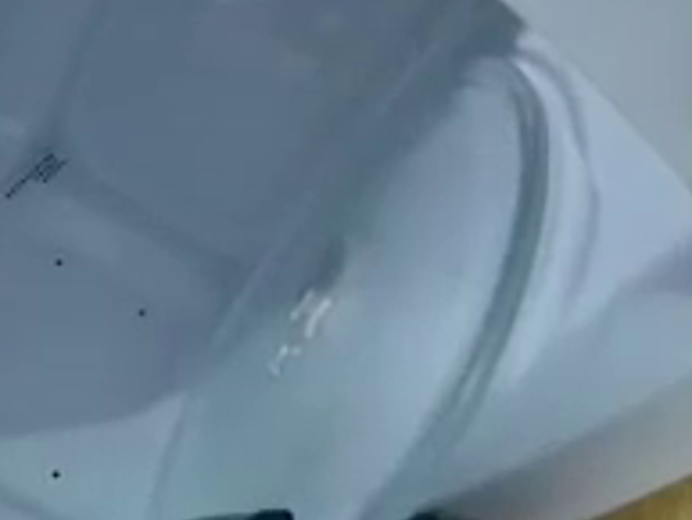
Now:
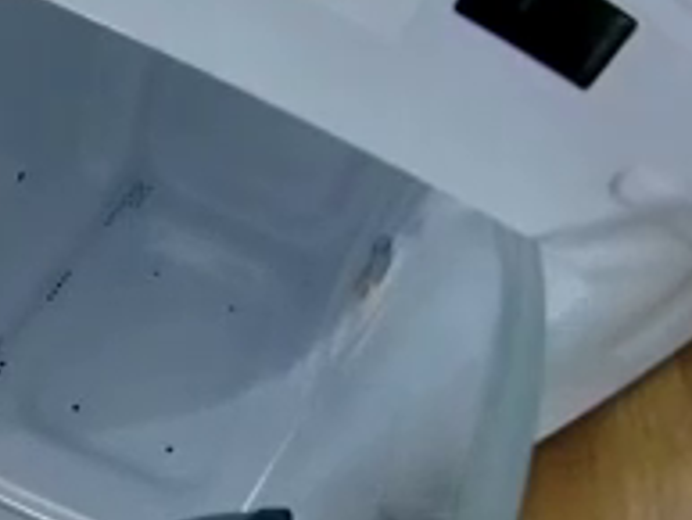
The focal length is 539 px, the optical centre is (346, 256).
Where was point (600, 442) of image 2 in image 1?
[652, 510]
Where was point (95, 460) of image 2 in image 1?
out of view
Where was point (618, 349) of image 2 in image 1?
out of view
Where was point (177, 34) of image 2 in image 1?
out of view
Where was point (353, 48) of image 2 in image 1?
out of view
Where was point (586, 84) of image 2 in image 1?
out of view
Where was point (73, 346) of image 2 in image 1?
out of view
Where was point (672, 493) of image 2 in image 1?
out of view
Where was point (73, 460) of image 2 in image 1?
out of view
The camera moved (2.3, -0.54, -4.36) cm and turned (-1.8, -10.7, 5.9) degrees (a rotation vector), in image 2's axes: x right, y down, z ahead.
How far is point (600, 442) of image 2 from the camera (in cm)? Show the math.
Same point in image 1: (652, 510)
Lens distortion: too large to triangulate
Depth by eye ≈ 13.5 cm
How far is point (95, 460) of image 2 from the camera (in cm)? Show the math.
Same point in image 1: out of view, so can't triangulate
Depth by eye ≈ 28.6 cm
